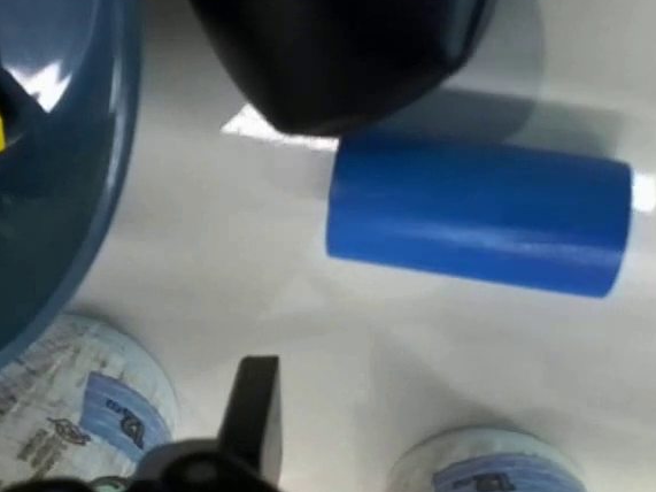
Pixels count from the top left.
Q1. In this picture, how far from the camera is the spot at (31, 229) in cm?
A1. That's 18.6 cm.

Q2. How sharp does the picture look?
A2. Rather soft and slightly blurry

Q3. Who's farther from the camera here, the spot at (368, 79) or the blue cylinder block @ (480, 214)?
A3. the blue cylinder block @ (480, 214)

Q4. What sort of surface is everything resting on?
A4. A pale, slightly shiny surface

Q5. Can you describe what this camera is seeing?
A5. A blue cylinder lies on its side on a pale, glossy surface, next to a dark black object at the top. Part of a dark blue-green, round-edged item shows on the left, with a bit of yellow at the edge of the picture. Along the bottom are two rounded, pale shapes with printed blue patches, and a black piece sticks up between them.

